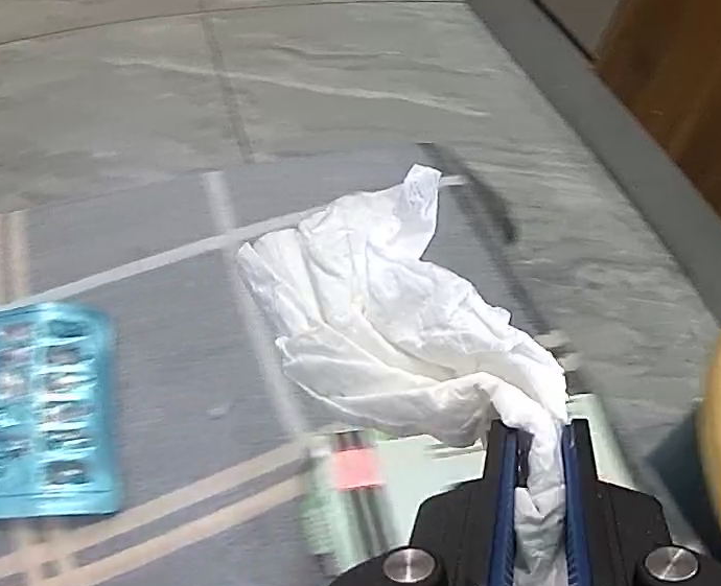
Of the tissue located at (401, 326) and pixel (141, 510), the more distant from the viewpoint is pixel (141, 510).
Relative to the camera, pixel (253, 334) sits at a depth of 29.8 cm.
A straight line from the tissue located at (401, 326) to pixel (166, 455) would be 16.8 cm long.
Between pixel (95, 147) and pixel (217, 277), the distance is 45.8 cm.
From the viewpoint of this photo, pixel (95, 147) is 67.6 cm away.
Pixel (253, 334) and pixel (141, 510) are 9.7 cm apart.
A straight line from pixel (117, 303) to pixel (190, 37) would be 65.0 cm long.
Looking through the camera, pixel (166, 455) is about 25.7 cm away.
